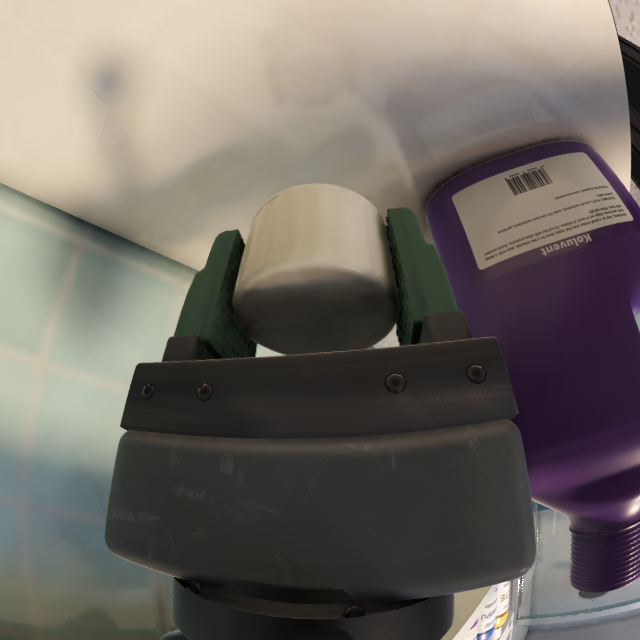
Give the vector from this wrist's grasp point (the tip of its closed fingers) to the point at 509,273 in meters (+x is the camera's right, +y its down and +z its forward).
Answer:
(0.106, 0.002, 0.023)

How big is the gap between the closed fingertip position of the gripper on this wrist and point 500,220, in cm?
12.0

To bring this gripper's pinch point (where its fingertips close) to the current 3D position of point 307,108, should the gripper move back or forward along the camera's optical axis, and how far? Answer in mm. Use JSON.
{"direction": "forward", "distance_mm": 28}

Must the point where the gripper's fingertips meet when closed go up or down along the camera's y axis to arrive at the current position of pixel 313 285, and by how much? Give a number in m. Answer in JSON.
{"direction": "down", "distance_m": 0.018}

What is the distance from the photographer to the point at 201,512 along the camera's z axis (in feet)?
0.169

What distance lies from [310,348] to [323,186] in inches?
2.39

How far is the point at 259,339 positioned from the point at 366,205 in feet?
0.207

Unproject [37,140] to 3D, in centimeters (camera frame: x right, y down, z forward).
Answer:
(-20.6, -13.1, 13.4)

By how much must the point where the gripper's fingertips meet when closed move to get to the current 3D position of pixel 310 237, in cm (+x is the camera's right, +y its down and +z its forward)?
(-0.2, 0.4, -4.1)

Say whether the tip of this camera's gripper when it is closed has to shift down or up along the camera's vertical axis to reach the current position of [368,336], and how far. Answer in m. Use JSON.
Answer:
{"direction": "down", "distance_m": 0.034}

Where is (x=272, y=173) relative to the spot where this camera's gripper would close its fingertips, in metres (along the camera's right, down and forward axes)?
(-0.033, -0.074, 0.073)

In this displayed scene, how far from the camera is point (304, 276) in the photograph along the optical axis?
87 millimetres

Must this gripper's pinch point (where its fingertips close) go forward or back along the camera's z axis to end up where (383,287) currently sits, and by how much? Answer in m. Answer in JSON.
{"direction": "back", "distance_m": 0.038}

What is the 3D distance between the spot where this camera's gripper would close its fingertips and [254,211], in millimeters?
131

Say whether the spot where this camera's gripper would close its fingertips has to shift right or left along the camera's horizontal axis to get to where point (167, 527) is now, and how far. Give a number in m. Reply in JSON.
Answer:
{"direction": "left", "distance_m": 0.031}

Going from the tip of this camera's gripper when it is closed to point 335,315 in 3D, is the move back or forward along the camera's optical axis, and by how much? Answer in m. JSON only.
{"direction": "back", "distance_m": 0.026}

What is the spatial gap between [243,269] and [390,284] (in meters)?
0.046

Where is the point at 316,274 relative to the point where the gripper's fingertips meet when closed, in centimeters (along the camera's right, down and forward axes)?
(0.0, 1.5, -4.2)

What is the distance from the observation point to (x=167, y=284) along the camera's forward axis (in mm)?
274

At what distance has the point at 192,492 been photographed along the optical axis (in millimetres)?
54
